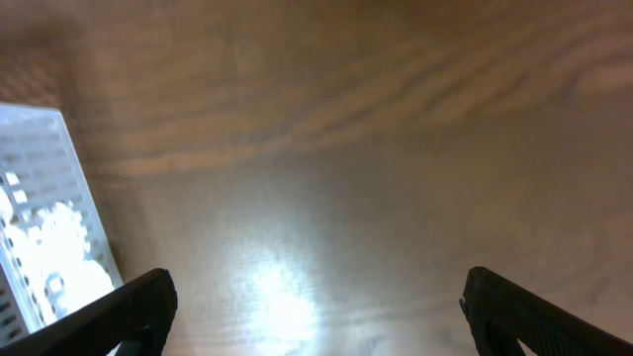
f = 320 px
<question>So how much further back is the spot at (77,166) than the spot at (18,266), then?</question>
<answer>Behind the spot at (18,266), at a greater camera distance, sits the spot at (77,166), by 2.8 inches.</answer>
<question>How far would I have to move to get from the spot at (77,166) to the spot at (204,328) in a straight line?</question>
<answer>A string stretched from the spot at (77,166) to the spot at (204,328) would measure 7.3 inches.</answer>
<question>Measure how far the spot at (18,266) and the spot at (545,175) are from each other.</question>
<answer>The distance from the spot at (18,266) to the spot at (545,175) is 15.2 inches.</answer>
<question>Give me the direct distance from the spot at (320,315) to the spot at (579,216).</question>
<answer>The actual distance between the spot at (320,315) and the spot at (579,216) is close to 9.1 inches.</answer>
<question>Find the distance between the spot at (581,287) and the camera.</question>
<answer>The spot at (581,287) has a depth from the camera of 10.6 inches.</answer>
<question>From the viewpoint of this shot, is the spot at (204,328) under 5 inches away?</question>
<answer>no</answer>
<question>Is the spot at (320,315) less than 20 inches away from where the picture was taken?</question>
<answer>yes</answer>
<question>distance camera the spot at (545,175)</question>
<answer>In this image, the depth of the spot at (545,175) is roughly 10.1 inches.</answer>
